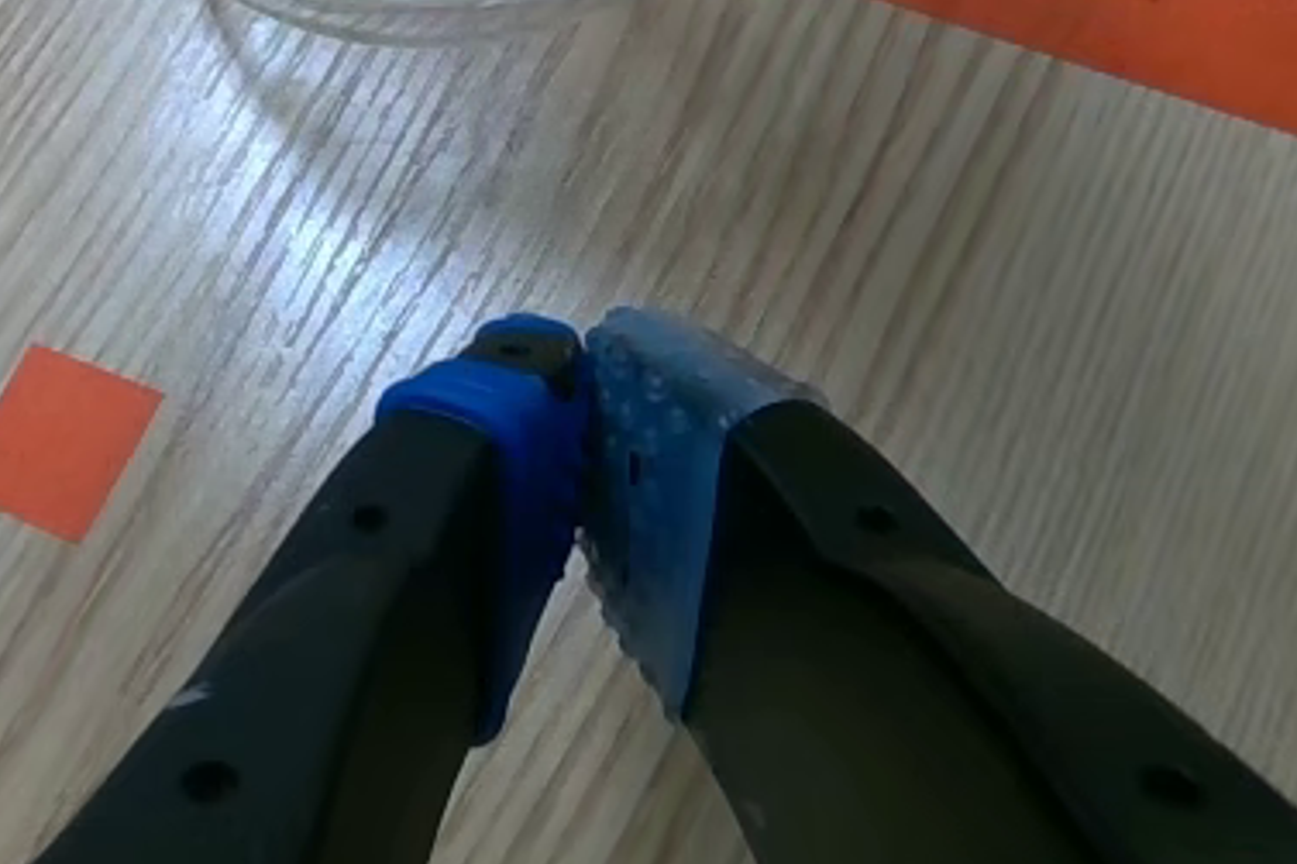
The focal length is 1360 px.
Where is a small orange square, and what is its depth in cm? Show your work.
Location: (56, 445)
Endpoints: (18, 517), (93, 366)
Size in pixels = √((93 - 18)² + (517 - 366)²) = 169 px
Real size ≈ 1.9 cm
Depth = focal length × real size / size in pixels = 1360 × 1.9 / 169 = 15.3 cm
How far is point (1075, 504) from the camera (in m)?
0.13
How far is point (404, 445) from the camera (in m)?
0.10
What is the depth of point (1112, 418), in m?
0.14
